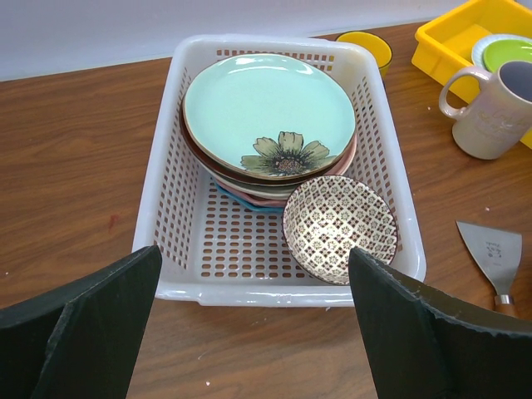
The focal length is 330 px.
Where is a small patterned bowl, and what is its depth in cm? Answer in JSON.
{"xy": [333, 214], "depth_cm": 37.1}
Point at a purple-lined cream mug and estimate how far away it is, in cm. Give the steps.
Pixel: (495, 120)
Edges: (485, 71), (485, 159)
Size in the image = 159 - 71 = 88 px
True size ~ 12.7 cm
Depth = focal length * true size / size in the image = 330 * 12.7 / 88 = 47.6 cm
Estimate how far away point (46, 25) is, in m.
0.495
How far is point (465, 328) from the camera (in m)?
0.062
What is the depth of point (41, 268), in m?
0.371
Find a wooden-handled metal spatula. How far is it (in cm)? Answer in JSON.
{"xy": [495, 248], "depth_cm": 41.9}
